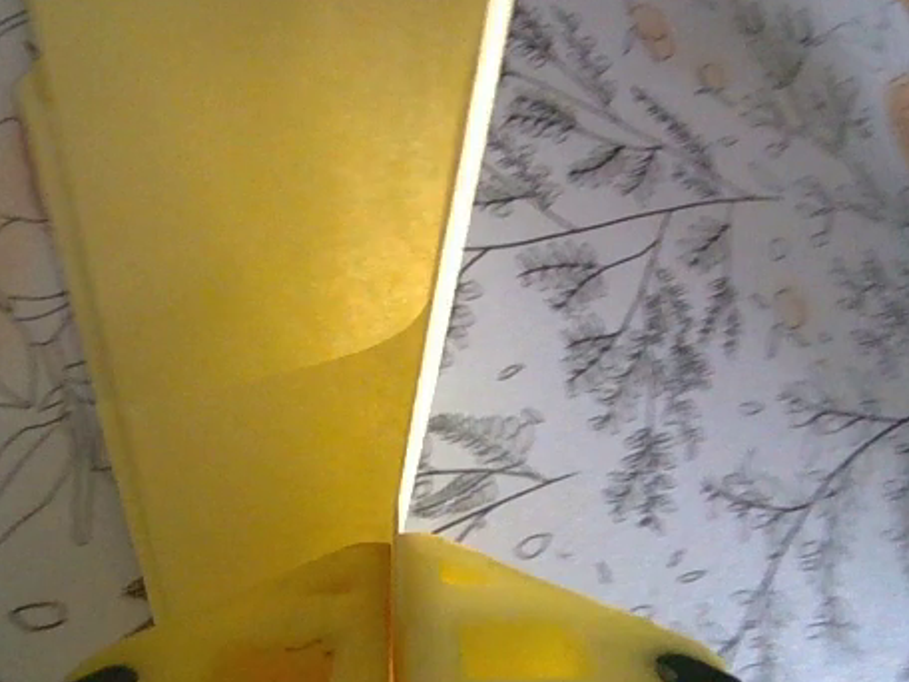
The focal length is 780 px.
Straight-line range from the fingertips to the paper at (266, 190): 54 millimeters.
